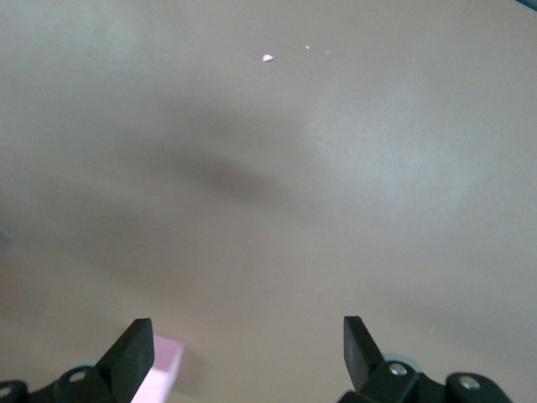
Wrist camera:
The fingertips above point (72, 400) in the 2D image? Yes.
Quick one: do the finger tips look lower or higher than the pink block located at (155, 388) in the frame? The finger tips are higher in the frame.
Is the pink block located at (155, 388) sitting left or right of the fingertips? Hmm, left.
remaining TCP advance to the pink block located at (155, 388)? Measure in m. Something like 0.213 meters.
